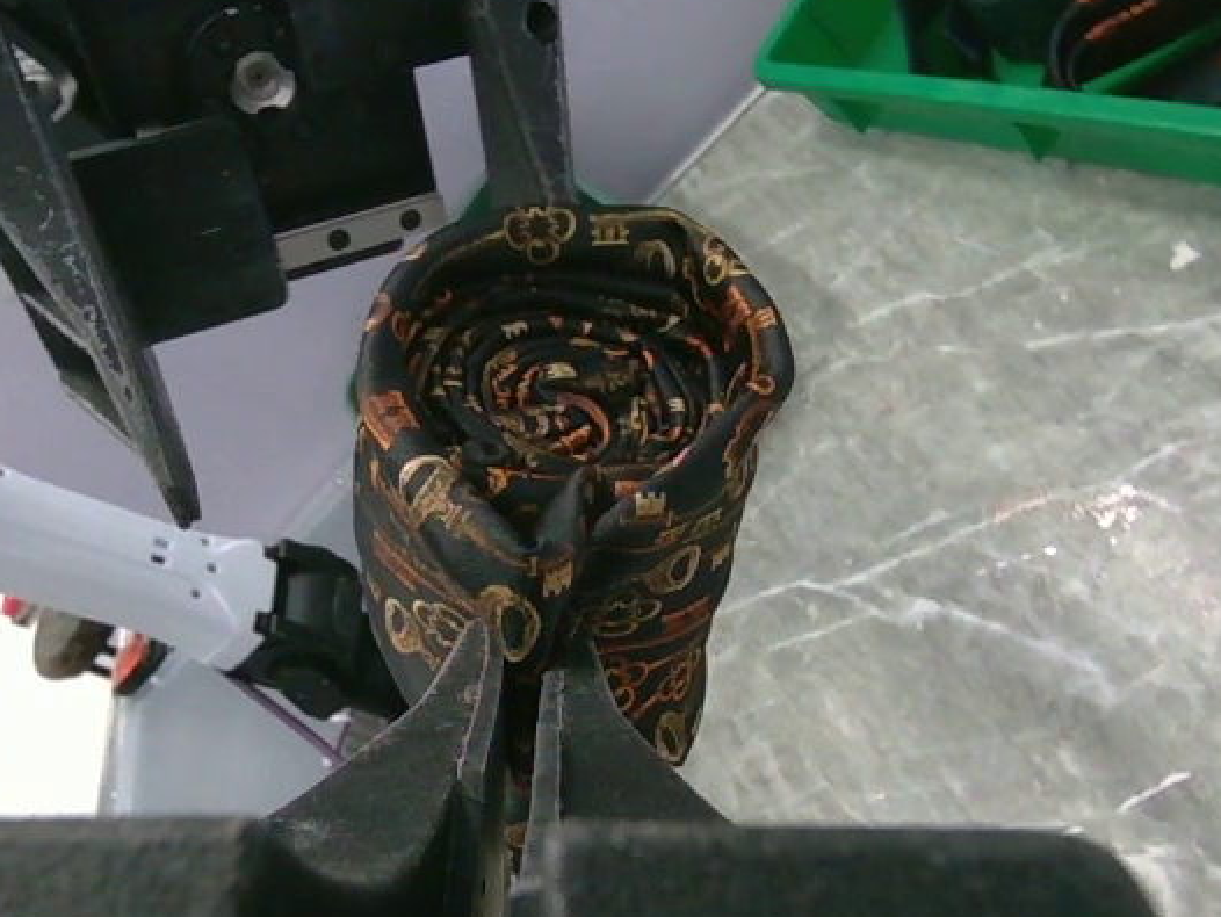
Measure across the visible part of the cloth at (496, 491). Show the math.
Physical size ≈ 5.6 cm
Opposite edges: (356, 491), (748, 491)
Apparent size = 748 − 356 = 392 px
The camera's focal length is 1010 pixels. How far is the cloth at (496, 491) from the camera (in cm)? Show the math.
Depth = focal length × physical size ÷ apparent size = 1010 × 5.6 ÷ 392 = 14.4 cm
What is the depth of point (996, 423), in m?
0.454
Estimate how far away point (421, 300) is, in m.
0.157
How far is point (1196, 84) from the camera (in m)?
0.425
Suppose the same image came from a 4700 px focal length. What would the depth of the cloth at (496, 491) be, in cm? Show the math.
Depth = focal length × physical size ÷ apparent size = 4700 × 5.6 ÷ 392 = 67.1 cm
